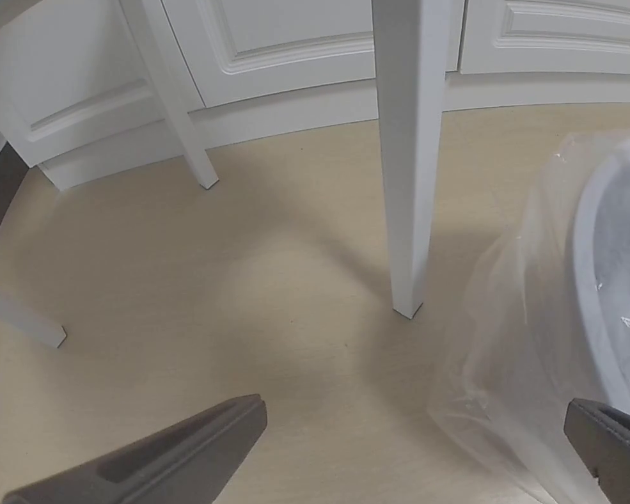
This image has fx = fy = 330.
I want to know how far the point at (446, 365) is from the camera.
about 31 centimetres
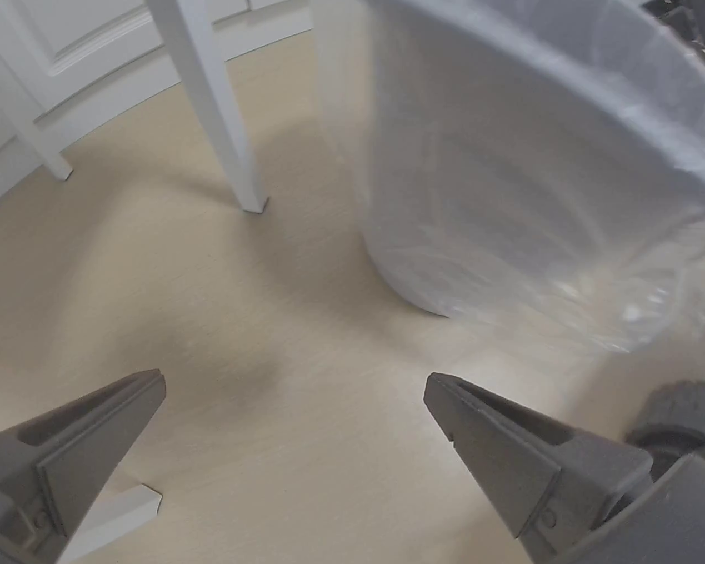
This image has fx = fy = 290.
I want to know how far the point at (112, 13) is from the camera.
about 20 centimetres
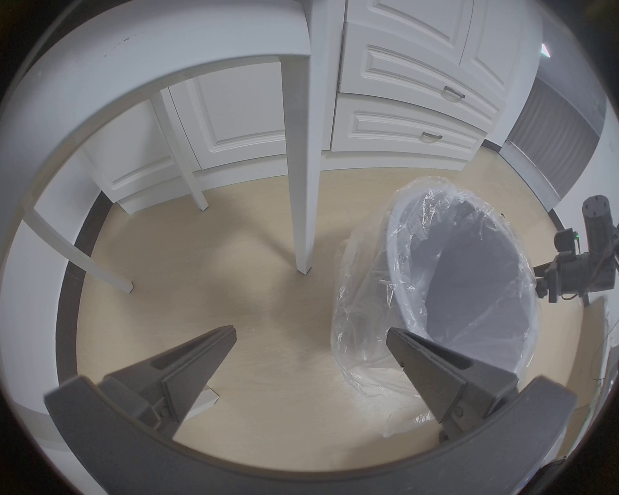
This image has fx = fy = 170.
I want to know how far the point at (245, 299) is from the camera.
about 33 centimetres
